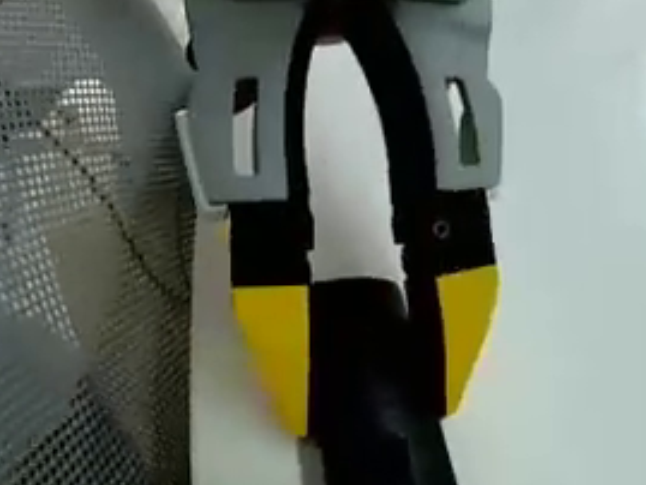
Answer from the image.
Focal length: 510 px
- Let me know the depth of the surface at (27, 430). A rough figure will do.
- 12 cm
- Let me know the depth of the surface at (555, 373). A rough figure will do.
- 17 cm
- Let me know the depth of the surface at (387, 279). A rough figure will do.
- 19 cm
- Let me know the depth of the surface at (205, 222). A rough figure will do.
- 20 cm
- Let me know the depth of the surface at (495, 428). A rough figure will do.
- 16 cm
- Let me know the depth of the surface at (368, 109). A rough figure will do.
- 26 cm
